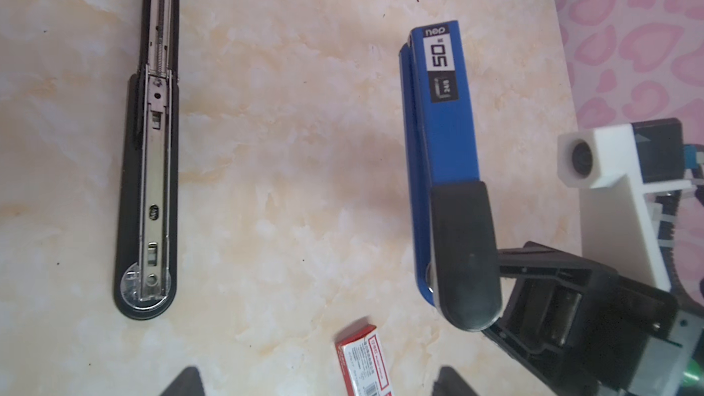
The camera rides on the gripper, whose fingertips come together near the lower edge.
the black stapler near (x=127, y=206) approach-axis distance ahead of gripper:
12.9 cm
the black stapler near (x=127, y=206) left/right of gripper:
Left
